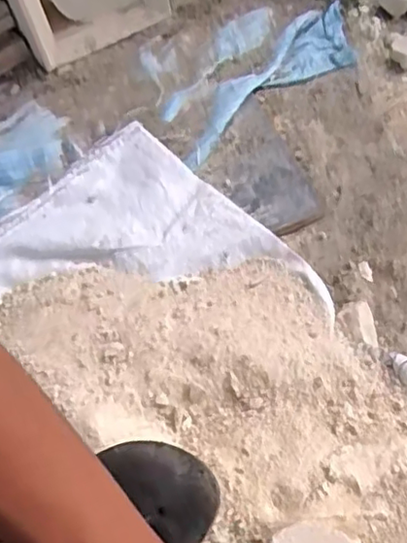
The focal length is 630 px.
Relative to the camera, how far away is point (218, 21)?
38.02 inches

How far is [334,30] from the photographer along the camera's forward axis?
0.93 meters

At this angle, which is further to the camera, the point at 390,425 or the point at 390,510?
the point at 390,425

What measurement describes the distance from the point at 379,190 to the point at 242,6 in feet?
1.33

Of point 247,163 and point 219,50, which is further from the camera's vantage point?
point 219,50

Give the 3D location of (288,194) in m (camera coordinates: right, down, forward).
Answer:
(0.106, -0.092, 0.764)

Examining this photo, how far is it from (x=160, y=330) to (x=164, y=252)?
0.12 meters

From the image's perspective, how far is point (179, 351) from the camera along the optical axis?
61.3cm

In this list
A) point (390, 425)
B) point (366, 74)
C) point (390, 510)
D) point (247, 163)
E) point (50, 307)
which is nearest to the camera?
point (390, 510)

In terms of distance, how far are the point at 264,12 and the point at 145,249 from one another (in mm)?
463

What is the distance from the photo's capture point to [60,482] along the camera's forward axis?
0.995 feet

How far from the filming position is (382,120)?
0.84 m

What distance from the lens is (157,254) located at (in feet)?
2.39

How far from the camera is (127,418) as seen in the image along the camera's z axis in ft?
1.87

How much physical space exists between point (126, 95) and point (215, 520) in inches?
24.14

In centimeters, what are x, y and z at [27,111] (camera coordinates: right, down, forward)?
(-23.2, -21.2, 90.1)

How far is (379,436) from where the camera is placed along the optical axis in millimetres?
538

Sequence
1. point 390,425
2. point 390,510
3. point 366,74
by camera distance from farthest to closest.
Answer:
point 366,74 → point 390,425 → point 390,510

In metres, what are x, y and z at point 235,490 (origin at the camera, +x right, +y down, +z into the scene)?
(0.026, 0.179, 0.498)

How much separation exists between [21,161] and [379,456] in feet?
1.88

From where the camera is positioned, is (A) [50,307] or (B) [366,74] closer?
(A) [50,307]

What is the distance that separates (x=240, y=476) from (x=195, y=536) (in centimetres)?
6.1

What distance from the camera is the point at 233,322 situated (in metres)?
0.64
